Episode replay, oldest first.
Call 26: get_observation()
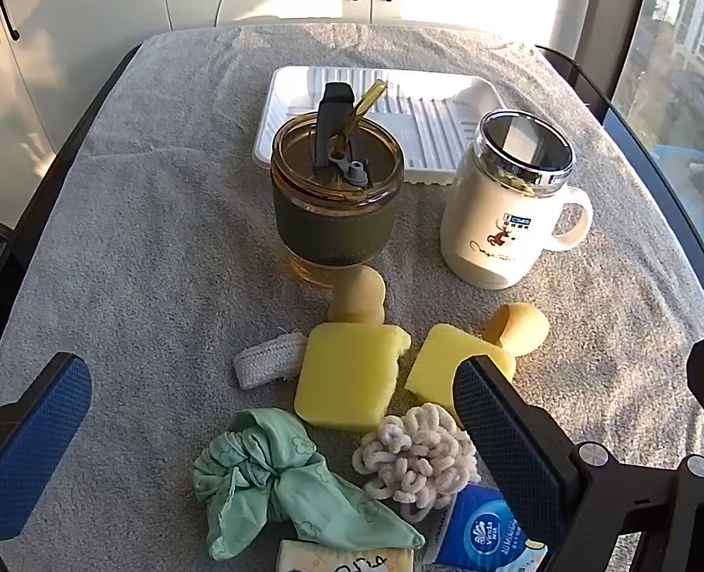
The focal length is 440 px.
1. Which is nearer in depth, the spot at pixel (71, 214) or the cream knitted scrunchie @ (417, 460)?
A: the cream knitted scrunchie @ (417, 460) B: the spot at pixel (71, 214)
A
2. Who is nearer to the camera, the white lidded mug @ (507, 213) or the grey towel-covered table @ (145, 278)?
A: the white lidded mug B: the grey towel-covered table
A
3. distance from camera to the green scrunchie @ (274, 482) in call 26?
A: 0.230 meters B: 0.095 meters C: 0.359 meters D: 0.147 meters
A
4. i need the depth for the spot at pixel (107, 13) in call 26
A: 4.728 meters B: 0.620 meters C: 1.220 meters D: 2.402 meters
B
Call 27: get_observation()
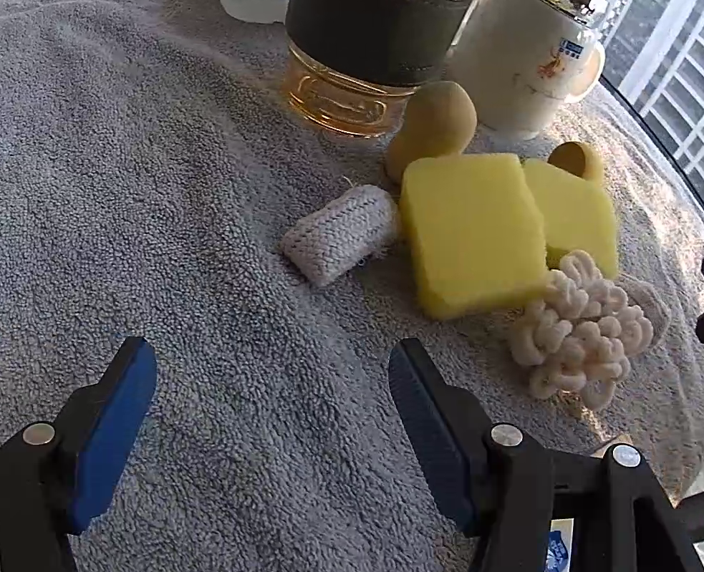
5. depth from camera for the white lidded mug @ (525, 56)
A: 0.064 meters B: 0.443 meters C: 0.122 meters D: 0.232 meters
D
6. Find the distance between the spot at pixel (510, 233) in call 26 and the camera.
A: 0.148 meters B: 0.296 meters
B
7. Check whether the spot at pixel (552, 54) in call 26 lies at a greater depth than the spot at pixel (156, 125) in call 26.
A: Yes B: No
A
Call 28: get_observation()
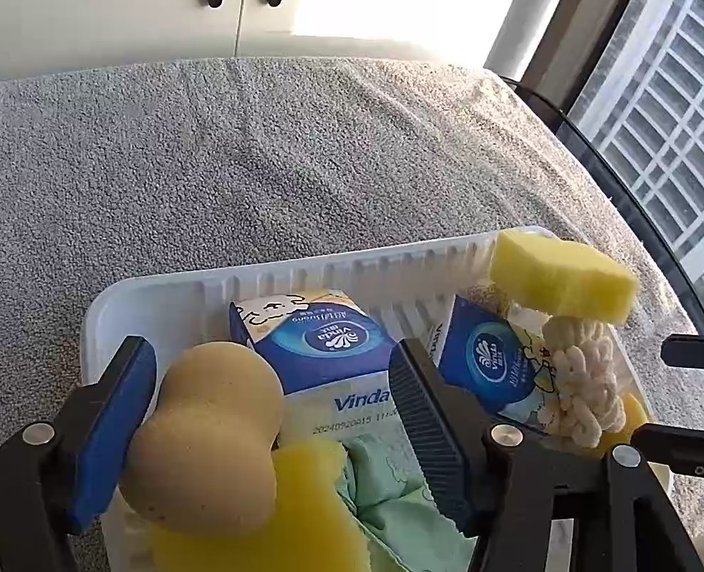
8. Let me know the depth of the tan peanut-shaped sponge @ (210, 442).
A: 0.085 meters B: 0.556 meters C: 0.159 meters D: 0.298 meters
A
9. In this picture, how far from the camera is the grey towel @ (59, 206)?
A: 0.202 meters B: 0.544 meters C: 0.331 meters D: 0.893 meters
A
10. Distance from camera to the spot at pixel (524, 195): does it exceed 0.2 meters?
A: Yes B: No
A
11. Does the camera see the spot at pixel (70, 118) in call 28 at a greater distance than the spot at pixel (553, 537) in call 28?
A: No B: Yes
B
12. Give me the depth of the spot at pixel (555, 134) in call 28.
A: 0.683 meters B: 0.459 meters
B
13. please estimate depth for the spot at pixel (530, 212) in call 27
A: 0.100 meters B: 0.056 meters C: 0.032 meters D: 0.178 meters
D
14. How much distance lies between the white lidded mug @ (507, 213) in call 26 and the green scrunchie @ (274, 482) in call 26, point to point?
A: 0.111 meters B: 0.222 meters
B
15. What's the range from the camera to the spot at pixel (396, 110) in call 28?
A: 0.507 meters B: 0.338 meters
B
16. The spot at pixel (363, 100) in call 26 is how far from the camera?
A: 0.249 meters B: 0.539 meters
A
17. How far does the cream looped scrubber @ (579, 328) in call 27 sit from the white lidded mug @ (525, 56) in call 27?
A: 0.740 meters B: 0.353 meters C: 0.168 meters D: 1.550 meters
C
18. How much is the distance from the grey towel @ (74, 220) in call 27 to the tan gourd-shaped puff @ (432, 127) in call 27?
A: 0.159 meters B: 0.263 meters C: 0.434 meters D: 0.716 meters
A
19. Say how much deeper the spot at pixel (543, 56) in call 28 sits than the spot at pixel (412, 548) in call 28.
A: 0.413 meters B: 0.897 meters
A
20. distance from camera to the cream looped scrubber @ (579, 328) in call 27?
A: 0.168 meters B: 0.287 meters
A
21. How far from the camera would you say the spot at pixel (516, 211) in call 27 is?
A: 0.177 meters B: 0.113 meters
A
